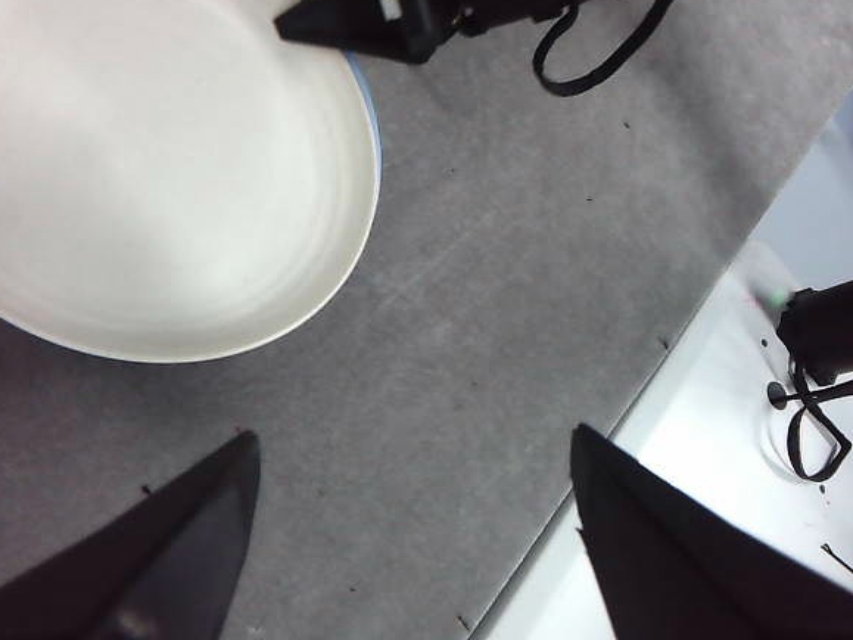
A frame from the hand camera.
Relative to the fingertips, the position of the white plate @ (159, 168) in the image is higher.
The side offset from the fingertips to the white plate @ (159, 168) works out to 109 mm to the left.
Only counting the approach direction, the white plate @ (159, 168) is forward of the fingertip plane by 177 mm.
